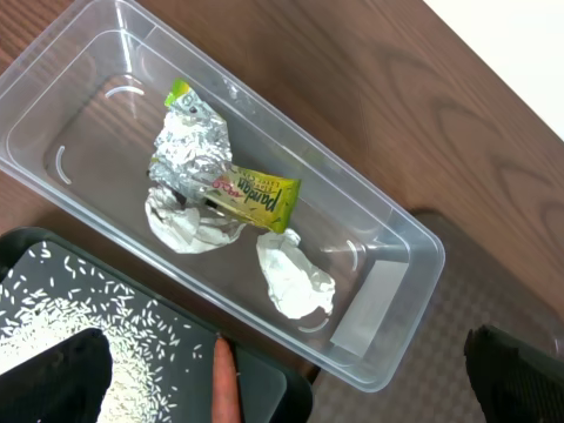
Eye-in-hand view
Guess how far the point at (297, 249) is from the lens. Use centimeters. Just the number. 33.8
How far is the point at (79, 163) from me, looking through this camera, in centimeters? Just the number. 31.6
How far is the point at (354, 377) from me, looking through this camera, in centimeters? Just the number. 27.4
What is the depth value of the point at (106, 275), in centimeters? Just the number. 31.2
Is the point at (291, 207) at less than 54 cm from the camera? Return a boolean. true
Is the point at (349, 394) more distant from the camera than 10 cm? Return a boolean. true
